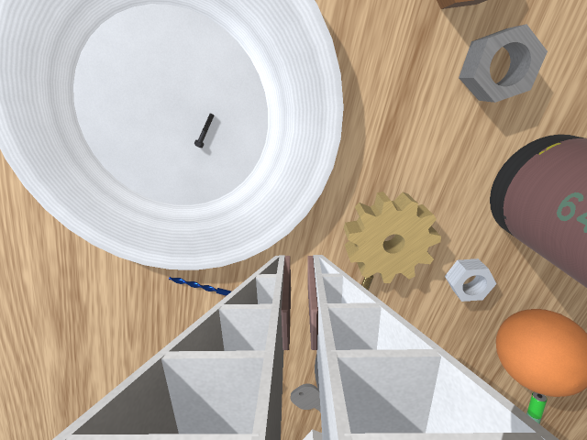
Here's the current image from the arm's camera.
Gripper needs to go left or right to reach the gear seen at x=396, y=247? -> I'd say right.
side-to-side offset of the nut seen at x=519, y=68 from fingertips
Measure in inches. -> I'd say 4.7 inches right.
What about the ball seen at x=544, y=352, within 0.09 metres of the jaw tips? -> no
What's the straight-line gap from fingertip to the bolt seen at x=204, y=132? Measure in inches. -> 4.4 inches from the fingertips.
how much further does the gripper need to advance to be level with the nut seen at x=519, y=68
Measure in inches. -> The nut seen at x=519, y=68 is 3.7 inches ahead.
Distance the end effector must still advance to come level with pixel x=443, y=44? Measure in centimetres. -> 10.3 centimetres or so.
